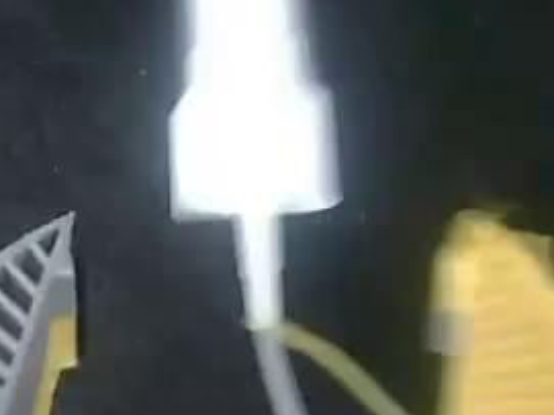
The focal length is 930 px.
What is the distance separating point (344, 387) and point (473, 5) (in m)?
0.074

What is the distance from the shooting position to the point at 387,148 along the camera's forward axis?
0.555ft

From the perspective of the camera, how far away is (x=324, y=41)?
6.44 inches

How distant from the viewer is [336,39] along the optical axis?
0.537 feet

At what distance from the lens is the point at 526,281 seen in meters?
0.123

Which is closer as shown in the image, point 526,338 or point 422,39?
point 526,338

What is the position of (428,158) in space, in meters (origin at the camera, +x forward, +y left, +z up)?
(0.170, -0.027, 0.009)

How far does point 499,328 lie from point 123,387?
8.5 cm

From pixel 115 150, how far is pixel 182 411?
0.051m

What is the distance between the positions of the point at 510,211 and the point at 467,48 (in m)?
0.031

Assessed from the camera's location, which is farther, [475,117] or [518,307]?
[475,117]

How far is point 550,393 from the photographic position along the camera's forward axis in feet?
0.338

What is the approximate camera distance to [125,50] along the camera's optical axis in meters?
0.161

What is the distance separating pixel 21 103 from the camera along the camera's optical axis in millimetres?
161

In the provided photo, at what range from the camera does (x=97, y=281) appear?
0.170 metres

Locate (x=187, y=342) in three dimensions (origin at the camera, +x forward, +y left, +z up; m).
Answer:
(0.175, 0.017, -0.025)

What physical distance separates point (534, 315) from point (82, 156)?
0.084 metres

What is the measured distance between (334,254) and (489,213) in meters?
0.029

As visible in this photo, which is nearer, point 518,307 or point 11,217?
point 518,307

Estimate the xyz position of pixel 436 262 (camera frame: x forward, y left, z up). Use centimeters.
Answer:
(17.4, -2.9, -1.0)

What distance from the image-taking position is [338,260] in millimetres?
173
